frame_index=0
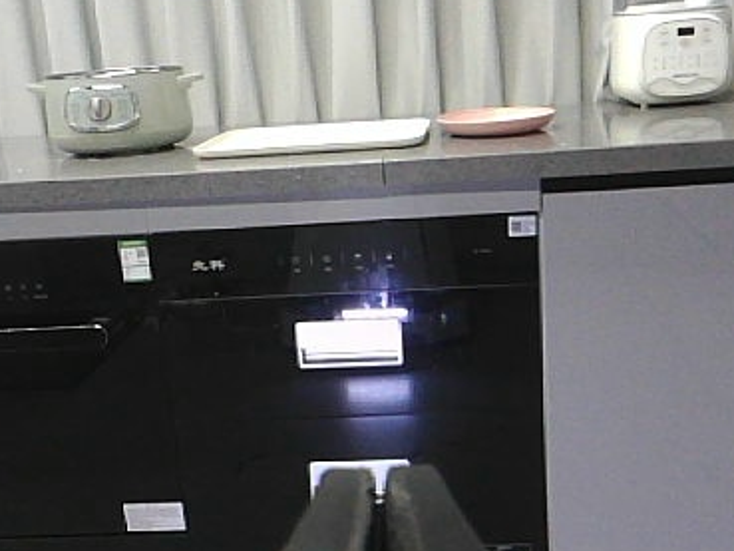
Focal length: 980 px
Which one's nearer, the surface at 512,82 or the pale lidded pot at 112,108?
the pale lidded pot at 112,108
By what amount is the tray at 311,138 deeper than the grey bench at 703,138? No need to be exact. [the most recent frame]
0.3 m
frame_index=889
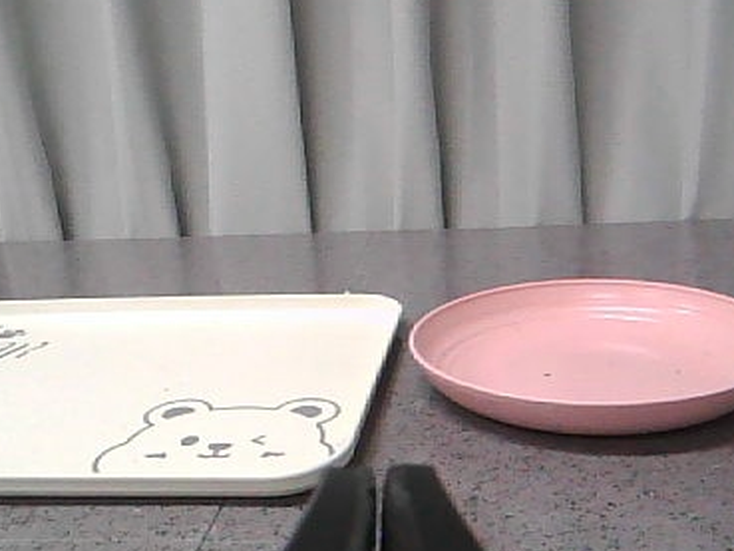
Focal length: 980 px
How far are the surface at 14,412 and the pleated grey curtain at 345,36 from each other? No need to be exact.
0.5 m
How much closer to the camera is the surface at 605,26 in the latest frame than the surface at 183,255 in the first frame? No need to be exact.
0.6 m
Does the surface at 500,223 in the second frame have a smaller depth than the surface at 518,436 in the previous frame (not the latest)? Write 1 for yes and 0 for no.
1
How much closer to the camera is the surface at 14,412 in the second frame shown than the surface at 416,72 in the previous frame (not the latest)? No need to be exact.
1.5 m
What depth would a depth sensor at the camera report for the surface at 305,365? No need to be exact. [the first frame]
1.5 m
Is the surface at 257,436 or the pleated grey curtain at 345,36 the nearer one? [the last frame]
the surface at 257,436
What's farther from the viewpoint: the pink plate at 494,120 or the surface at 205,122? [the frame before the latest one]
the surface at 205,122
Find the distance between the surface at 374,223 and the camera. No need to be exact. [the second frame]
1.0 m
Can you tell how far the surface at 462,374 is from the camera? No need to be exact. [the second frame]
0.5 m
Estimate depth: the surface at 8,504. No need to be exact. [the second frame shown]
0.5 m
